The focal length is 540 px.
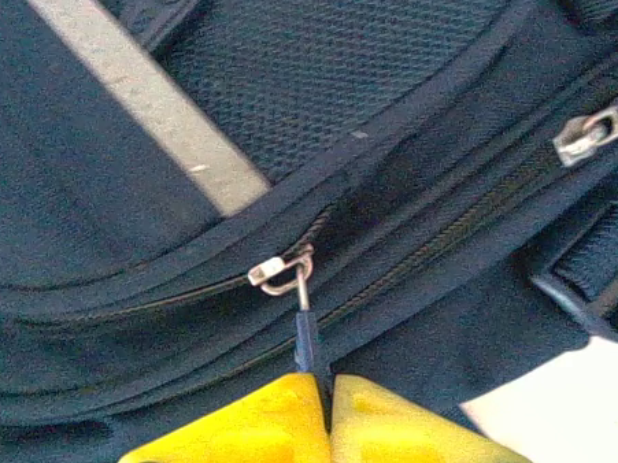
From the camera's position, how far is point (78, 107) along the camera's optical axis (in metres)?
0.109

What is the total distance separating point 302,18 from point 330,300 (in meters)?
0.068

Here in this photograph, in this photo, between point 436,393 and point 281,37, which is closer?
point 281,37

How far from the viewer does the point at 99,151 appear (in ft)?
0.356

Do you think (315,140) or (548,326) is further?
(548,326)

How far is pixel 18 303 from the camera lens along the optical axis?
10.7 centimetres

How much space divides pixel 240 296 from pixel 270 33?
0.192ft

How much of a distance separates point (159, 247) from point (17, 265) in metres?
0.029

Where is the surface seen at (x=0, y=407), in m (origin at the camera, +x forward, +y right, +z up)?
(0.125, -0.070, -0.040)

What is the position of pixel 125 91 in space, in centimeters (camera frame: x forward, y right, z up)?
(10.7, -3.7, 2.8)

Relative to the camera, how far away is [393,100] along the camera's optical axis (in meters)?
0.107

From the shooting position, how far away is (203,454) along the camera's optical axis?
0.068 m

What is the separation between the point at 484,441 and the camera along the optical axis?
7.1 centimetres

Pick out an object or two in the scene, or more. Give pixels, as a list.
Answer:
- silver slider (280, 273)

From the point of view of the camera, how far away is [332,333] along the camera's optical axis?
145 millimetres

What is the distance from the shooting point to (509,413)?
18.1 cm

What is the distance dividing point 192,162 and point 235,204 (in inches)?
0.47

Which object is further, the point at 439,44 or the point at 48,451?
the point at 48,451
